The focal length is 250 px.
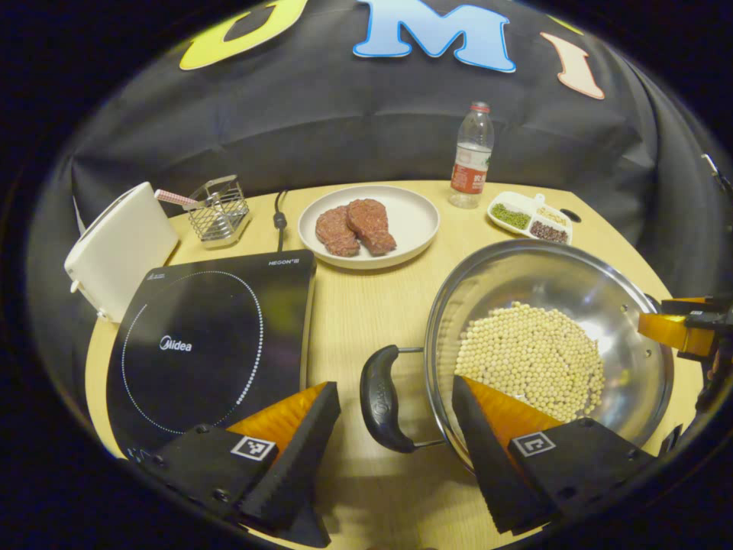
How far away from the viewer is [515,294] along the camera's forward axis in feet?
0.762

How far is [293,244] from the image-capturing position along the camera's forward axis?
0.361 m

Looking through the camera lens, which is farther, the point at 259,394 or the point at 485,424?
the point at 259,394

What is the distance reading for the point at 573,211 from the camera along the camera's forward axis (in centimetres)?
40.9

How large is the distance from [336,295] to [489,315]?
6.87 inches

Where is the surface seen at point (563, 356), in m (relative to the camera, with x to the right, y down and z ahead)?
(0.202, 0.097, 0.179)

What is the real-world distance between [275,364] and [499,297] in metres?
0.227

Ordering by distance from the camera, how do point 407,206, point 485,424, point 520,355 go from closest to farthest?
1. point 485,424
2. point 520,355
3. point 407,206

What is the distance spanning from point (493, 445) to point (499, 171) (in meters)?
0.613

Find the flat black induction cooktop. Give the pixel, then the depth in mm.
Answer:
[214, 344], 186 mm

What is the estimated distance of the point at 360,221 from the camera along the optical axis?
34.2 cm

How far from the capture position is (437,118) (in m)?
0.390

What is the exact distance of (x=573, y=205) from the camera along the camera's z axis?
0.429 metres

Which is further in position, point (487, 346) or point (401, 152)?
point (401, 152)

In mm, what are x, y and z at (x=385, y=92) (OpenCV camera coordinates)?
(24, -400, 345)

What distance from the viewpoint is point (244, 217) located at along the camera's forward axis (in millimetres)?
404

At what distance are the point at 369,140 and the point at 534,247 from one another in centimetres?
39.8

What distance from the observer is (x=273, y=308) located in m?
0.215
